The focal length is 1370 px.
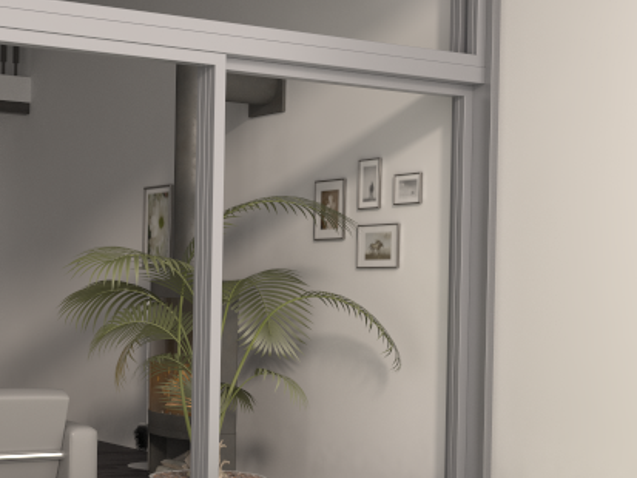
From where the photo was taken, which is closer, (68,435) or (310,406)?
(68,435)

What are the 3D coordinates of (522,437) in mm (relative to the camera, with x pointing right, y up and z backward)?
(986, -969, -6795)

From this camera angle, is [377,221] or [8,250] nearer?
[377,221]

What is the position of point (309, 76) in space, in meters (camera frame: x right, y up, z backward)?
(-0.05, 0.75, -6.45)

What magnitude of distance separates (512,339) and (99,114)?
189 inches

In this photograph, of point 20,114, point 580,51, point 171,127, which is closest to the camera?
point 580,51

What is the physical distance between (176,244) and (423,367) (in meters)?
1.78

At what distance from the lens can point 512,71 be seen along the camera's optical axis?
22.8 feet

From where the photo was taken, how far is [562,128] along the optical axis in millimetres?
6677

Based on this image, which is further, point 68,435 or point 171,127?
point 171,127

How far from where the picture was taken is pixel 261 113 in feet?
28.6

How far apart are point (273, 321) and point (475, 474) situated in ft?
5.61

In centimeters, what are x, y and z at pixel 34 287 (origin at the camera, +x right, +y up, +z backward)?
(-242, -41, -1151)

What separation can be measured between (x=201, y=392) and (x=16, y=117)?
6497mm

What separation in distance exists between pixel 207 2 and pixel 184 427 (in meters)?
3.02

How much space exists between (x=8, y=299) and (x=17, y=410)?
615 cm

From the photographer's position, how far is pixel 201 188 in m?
6.11

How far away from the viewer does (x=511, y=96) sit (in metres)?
6.96

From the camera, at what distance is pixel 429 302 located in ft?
24.2

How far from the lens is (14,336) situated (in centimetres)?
1182

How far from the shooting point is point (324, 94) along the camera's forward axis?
8.22 m

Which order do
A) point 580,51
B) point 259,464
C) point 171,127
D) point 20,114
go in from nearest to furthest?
1. point 580,51
2. point 259,464
3. point 171,127
4. point 20,114

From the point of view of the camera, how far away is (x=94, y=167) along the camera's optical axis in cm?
1065
